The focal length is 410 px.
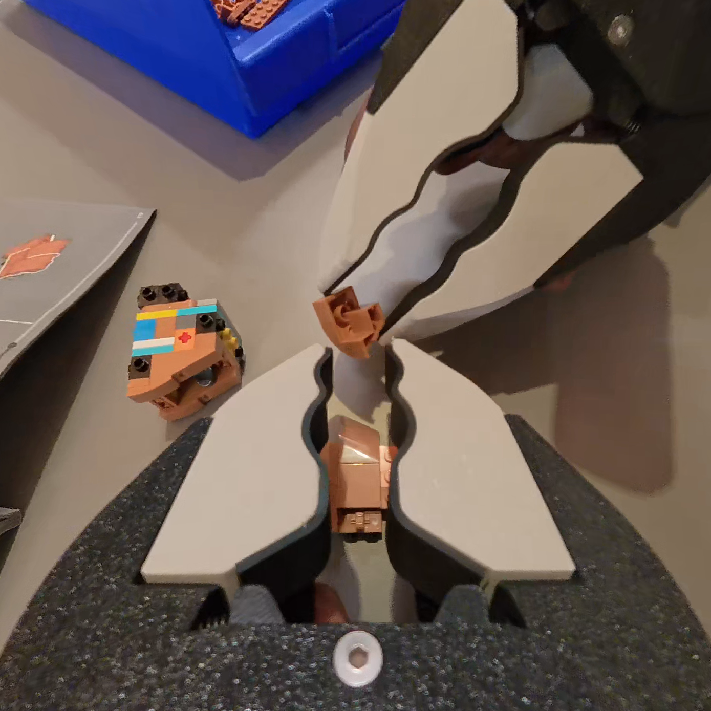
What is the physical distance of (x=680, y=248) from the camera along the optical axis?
8.10 inches

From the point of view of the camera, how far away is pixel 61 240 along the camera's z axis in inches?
8.68

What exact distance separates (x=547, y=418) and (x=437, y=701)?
0.483 ft

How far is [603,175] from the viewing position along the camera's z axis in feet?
0.396

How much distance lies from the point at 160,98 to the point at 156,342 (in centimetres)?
20.7

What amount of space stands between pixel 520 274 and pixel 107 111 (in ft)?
0.945

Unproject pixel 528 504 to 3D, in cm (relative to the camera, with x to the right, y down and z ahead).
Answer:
(3.1, 2.7, 7.1)

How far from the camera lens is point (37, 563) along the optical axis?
0.157 m

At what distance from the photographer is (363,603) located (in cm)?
14.5

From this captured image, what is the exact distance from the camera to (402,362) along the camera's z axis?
0.374 ft

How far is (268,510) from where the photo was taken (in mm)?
72

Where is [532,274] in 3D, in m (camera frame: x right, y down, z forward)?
(0.057, -0.025, 0.132)

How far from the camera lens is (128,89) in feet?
0.939

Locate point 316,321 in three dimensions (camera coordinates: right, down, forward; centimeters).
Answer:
(-1.8, -1.5, 19.9)

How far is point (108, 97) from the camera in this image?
284 millimetres

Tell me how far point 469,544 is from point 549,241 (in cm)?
10.0
